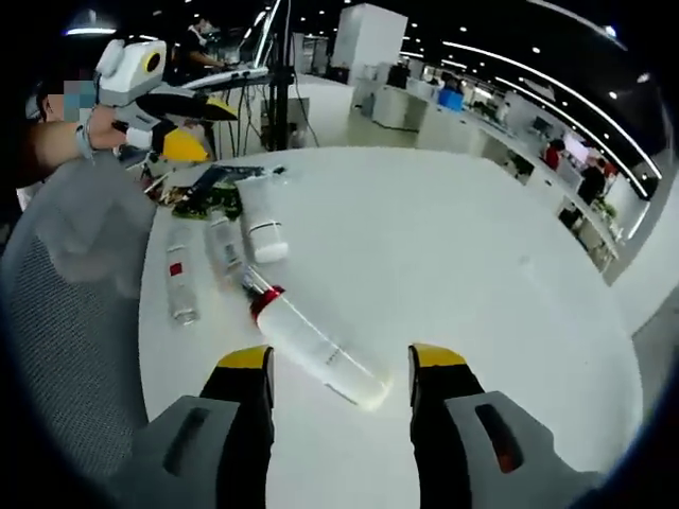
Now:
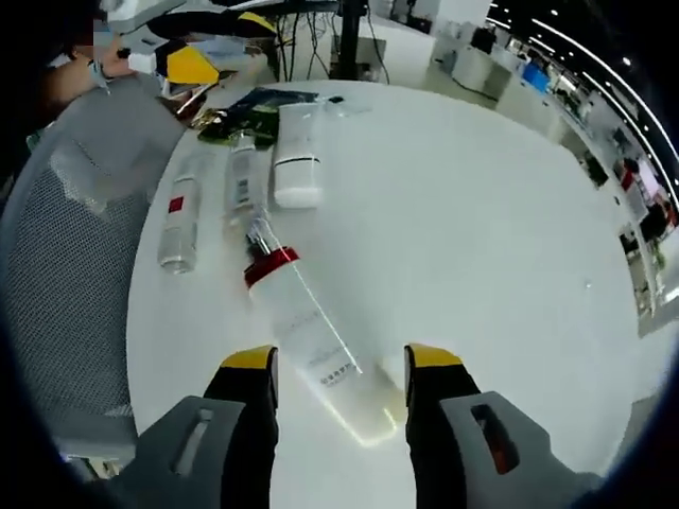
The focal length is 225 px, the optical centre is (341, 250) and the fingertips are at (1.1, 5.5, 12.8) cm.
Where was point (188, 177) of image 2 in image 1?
[178, 247]
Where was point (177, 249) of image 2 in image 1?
[187, 303]
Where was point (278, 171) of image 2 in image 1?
[252, 236]
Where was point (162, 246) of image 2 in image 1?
[171, 303]
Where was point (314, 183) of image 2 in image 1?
[280, 241]
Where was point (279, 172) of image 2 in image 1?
[253, 237]
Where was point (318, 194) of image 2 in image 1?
[285, 248]
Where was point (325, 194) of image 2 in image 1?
[290, 246]
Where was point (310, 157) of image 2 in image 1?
[272, 222]
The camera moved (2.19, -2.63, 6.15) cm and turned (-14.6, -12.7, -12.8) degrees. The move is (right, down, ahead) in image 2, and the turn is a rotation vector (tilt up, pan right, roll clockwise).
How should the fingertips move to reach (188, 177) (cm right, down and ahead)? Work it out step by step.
Same point in image 1: (178, 247)
Lens distortion: large, but it has little effect on this depth
Without the rotation = (178, 247) rotated by (14.6, 12.7, 12.8) degrees = (248, 163)
Disparity in x = 248 - 188 = 60 px
Pixels from centre = 248 - 341 = -93 px
Depth = (focal length * move right - pixels from centre * move ahead) / disparity = (225 * 2.19 - (-93) * 6.15) / 60 = (492.75 - (-571.95)) / 60 = 1064.7 / 60 = 17.7 cm
Right of the camera: about -15.3 cm
Down from the camera: about -7.3 cm
From the fingertips = (right, down, depth) - fingertips = (-15.3, -7.3, 17.7) - (1.1, 5.5, 12.8) = (-16.4, -12.8, 4.9) cm
Is that point where the fingertips would close? no
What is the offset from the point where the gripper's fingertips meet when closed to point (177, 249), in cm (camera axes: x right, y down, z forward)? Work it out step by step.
Same point in image 1: (187, 303)
Lens distortion: large, but it has little effect on this depth
Without the rotation = (187, 303) rotated by (14.6, 12.7, 12.8) degrees = (252, 217)
Disparity in x = 252 - 177 = 75 px
Pixels from centre = 252 - 341 = -89 px
Depth = (focal length * move right - pixels from centre * move ahead) / disparity = (225 * 2.19 - (-89) * 6.15) / 75 = (492.75 - (-547.35)) / 75 = 1040.1 / 75 = 13.9 cm
Right of the camera: about -12.6 cm
Down from the camera: about -0.1 cm
From the fingertips = (right, down, depth) - fingertips = (-12.6, -0.1, 13.9) - (1.1, 5.5, 12.8) = (-13.7, -5.6, 1.1) cm
Is that point where the fingertips would close? no
